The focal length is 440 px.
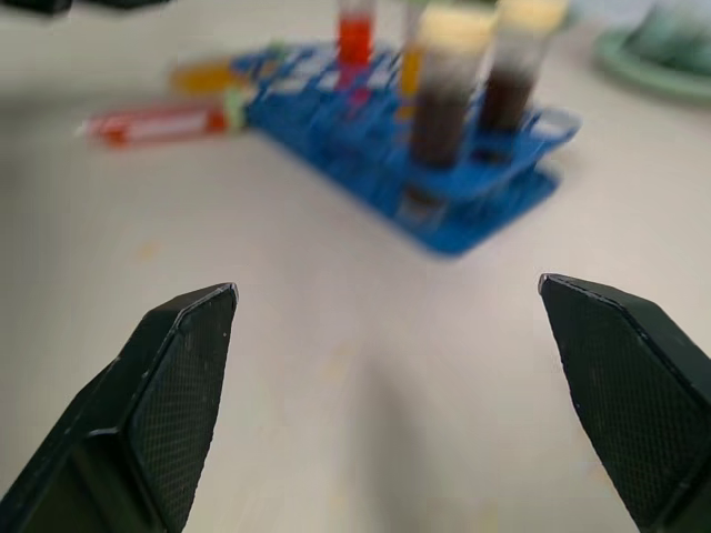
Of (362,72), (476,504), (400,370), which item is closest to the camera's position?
(476,504)

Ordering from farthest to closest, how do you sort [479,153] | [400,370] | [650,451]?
[479,153] > [400,370] > [650,451]

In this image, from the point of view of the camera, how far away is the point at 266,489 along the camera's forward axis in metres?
0.158

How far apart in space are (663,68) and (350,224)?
41.2cm

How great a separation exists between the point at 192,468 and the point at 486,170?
0.728ft

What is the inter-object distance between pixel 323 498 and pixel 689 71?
0.541 metres

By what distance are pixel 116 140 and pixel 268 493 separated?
0.916ft

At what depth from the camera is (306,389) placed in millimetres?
189

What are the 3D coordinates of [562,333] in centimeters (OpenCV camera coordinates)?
(4.5, 1.5, 9.2)

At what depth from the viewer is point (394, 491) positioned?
6.22 inches

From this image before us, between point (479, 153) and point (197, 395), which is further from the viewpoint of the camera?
point (479, 153)

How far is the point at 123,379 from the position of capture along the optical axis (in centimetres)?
6.1

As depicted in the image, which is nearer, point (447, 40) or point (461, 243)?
point (447, 40)

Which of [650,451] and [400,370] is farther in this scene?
[400,370]

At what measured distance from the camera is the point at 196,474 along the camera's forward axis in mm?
75

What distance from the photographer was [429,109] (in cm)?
21.5

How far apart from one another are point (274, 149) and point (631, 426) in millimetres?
320

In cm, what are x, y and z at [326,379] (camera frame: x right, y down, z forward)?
(-1.0, 5.1, 19.4)

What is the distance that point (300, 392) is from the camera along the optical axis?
7.40 inches

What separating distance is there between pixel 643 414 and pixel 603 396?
1.0cm

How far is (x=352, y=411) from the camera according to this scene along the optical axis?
0.182m

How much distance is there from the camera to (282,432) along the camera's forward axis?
0.174m

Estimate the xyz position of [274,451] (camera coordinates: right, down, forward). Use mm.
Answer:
(-29, 72, 168)
